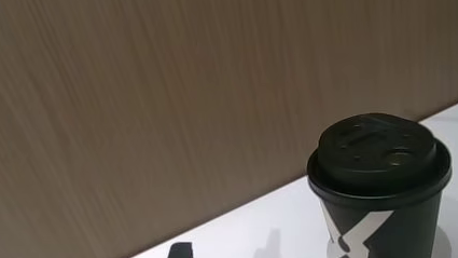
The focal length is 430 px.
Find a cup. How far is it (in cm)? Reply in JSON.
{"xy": [379, 166], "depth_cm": 23.9}
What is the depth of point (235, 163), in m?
0.408
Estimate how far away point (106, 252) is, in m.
0.378
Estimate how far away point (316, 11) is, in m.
0.385
